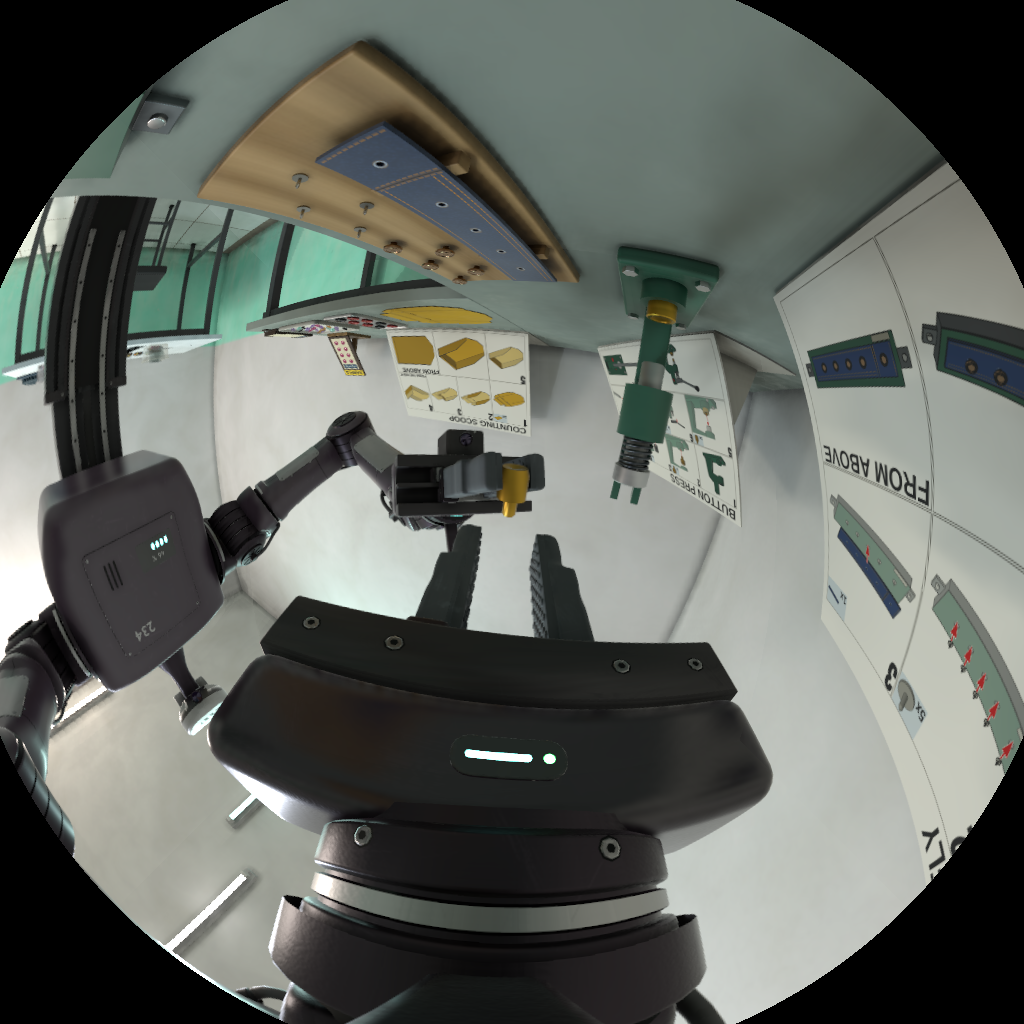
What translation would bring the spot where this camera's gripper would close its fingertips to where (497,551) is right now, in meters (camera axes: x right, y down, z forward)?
(-0.047, 0.117, 0.976)

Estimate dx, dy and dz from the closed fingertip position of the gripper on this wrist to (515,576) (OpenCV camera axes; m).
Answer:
(0.015, 0.205, 0.982)

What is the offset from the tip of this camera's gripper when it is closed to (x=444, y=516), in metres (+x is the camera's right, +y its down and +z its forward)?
(-0.057, -0.013, 0.133)

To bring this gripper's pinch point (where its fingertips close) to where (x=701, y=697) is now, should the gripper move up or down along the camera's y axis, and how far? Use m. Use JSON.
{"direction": "down", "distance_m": 0.024}

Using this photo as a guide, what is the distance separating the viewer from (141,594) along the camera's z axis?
0.770ft

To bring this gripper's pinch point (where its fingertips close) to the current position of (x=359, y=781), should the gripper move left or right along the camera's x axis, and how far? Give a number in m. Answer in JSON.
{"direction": "left", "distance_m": 0.020}

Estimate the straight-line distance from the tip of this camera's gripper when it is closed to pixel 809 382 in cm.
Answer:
25.8

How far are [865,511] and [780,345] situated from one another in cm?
26.3

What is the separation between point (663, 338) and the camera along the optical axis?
0.944ft

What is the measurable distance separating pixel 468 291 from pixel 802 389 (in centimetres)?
61.1

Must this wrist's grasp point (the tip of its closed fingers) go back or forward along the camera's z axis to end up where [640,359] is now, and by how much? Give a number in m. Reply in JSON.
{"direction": "forward", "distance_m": 0.145}

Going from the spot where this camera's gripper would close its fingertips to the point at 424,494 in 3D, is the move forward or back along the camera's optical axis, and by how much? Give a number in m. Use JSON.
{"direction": "forward", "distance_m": 0.094}

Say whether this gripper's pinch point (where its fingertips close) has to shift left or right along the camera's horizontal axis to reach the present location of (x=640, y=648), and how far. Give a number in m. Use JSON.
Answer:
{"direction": "right", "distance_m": 0.034}

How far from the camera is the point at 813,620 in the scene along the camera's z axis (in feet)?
1.003

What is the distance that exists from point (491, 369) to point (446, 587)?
789mm

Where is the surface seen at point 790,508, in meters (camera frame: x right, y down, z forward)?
(0.488, -0.006, 0.449)

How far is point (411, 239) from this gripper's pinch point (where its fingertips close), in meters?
0.256

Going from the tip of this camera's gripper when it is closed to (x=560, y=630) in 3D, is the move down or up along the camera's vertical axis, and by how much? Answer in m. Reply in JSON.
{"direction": "down", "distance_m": 0.018}

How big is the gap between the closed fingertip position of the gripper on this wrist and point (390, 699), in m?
0.114

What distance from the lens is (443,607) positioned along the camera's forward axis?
0.322 feet
